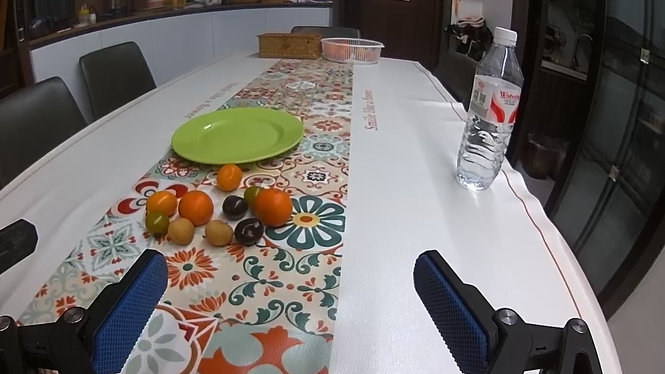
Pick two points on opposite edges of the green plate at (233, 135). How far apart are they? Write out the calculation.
True size: about 21.8 cm
Edge pixels: (171, 140), (302, 130)
Size in the image = sqrt((302 - 171)^2 + (140 - 130)^2) = 131 px
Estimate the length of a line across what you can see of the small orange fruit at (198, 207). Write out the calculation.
True size: about 3.8 cm
Edge pixels: (182, 197), (211, 216)
Size in the image = sqrt((211 - 182)^2 + (216 - 197)^2) = 35 px
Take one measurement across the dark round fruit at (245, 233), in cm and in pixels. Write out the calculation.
True size: about 3.0 cm
Edge pixels: (237, 241), (259, 221)
Size in the image = sqrt((259 - 237)^2 + (241 - 221)^2) = 30 px
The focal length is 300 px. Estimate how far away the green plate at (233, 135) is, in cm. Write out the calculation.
Depth = focal length * true size / size in the image = 300 * 21.8 / 131 = 49.9 cm
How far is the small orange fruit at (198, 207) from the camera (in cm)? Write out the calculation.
Depth = focal length * true size / size in the image = 300 * 3.8 / 35 = 32.6 cm
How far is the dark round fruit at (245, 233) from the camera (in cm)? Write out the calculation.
Depth = focal length * true size / size in the image = 300 * 3.0 / 30 = 30.0 cm
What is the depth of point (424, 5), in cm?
212.9
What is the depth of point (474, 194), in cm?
36.1
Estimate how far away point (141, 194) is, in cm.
36.6
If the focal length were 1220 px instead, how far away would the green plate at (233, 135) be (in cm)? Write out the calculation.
Depth = focal length * true size / size in the image = 1220 * 21.8 / 131 = 203.0 cm
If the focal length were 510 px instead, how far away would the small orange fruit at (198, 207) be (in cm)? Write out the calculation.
Depth = focal length * true size / size in the image = 510 * 3.8 / 35 = 55.4 cm
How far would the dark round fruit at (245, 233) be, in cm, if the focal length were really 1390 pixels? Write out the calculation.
Depth = focal length * true size / size in the image = 1390 * 3.0 / 30 = 139.0 cm
